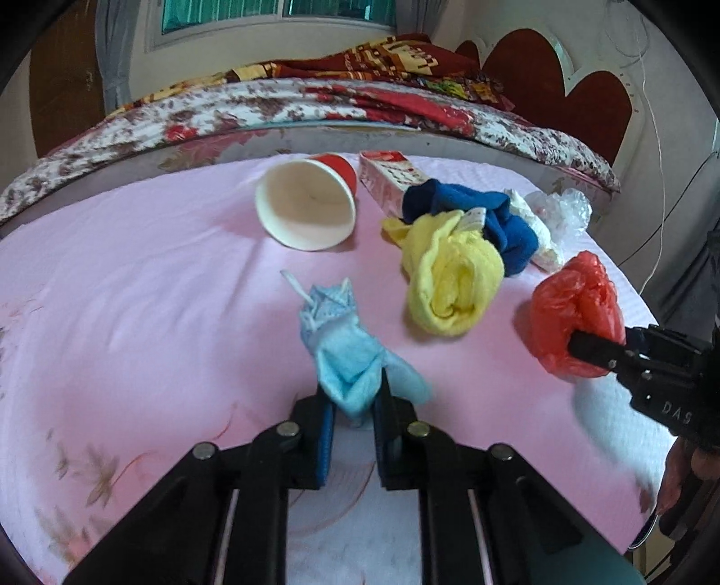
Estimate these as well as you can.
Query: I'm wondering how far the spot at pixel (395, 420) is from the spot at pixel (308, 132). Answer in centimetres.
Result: 42.3
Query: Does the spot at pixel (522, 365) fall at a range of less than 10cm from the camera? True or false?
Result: False.
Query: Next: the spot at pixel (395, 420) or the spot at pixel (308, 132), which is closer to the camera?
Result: spot at pixel (395, 420)
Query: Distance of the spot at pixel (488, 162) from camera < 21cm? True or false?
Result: False.
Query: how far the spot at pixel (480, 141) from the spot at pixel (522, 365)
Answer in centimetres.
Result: 48.0
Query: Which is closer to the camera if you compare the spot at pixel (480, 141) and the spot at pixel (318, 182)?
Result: spot at pixel (318, 182)
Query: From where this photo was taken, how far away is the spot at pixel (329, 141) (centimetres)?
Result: 38.1
